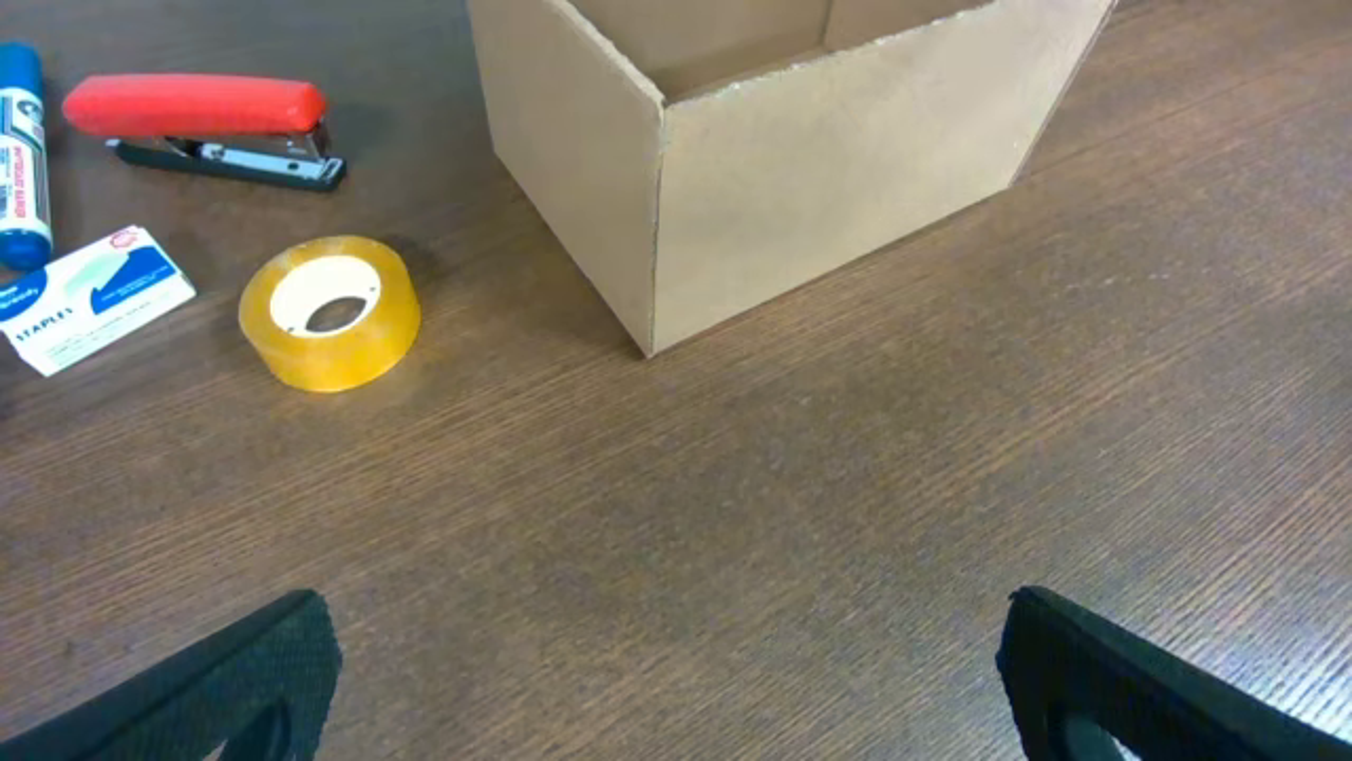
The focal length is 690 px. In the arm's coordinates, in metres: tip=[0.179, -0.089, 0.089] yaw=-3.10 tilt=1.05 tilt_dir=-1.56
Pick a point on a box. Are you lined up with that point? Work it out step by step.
Box: pixel (115, 284)
Going straight down, the gripper lands at: (650, 728)
Offset right in the picture: about -0.186 m
Offset up in the picture: about 0.131 m
Picture right, in the arm's axes = (cos(yaw), sin(yaw)) = (cos(-3.10), sin(-3.10)) = (-0.999, -0.042)
Picture up, in the arm's axes = (-sin(yaw), cos(yaw)) = (0.042, -0.999)
Move = offset right * picture right + offset up * picture up = -0.186 * (-0.999, -0.042) + 0.131 * (0.042, -0.999) = (0.191, -0.123) m
Goal = tip + move = (0.179, -0.089) + (0.191, -0.123) = (0.370, -0.212) m
Length of the move = sqrt(0.191^2 + (-0.123)^2) = 0.227 m
Lined up (within 0.02 m)? 0.227 >= 0.02, so no
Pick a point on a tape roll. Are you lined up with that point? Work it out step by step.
Tape roll: pixel (341, 271)
Going straight down, the gripper lands at: (650, 728)
Offset right in the picture: about -0.114 m
Offset up in the picture: about 0.143 m
Picture right, in the arm's axes = (cos(yaw), sin(yaw)) = (cos(-3.10), sin(-3.10)) = (-0.999, -0.042)
Picture up, in the arm's axes = (-sin(yaw), cos(yaw)) = (0.042, -0.999)
Move = offset right * picture right + offset up * picture up = -0.114 * (-0.999, -0.042) + 0.143 * (0.042, -0.999) = (0.120, -0.138) m
Goal = tip + move = (0.179, -0.089) + (0.120, -0.138) = (0.299, -0.227) m
Length of the move = sqrt(0.120^2 + (-0.138)^2) = 0.183 m
Lined up (within 0.02 m)? 0.183 >= 0.02, so no
